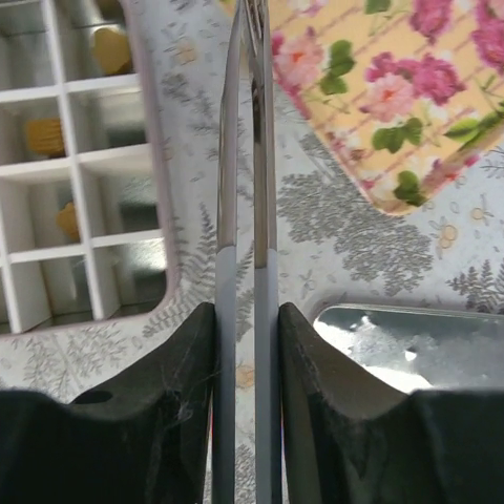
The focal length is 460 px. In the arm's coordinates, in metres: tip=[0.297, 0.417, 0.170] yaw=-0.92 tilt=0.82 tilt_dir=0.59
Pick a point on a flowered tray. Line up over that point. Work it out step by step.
Flowered tray: at (410, 86)
Where the gripper would land: (246, 312)
Gap right in the picture ≈ 0.120 m
Gap up in the picture ≈ 0.124 m
Picture right, in the arm's axes = (cos(yaw), sin(yaw)) = (cos(-0.92), sin(-0.92)) = (0.606, -0.796)
Picture up, in the arm's axes = (-sin(yaw), cos(yaw)) = (0.796, 0.606)
Move = gap right * picture right + gap up * picture up = 0.120 * (0.606, -0.796) + 0.124 * (0.796, 0.606) = (0.171, -0.020) m
Target = tip + move = (0.297, 0.417) + (0.171, -0.020) = (0.468, 0.397) m
Length of the move = sqrt(0.171^2 + (-0.020)^2) = 0.172 m
Lined up before moving (within 0.02 m)? 0.172 >= 0.02, so no
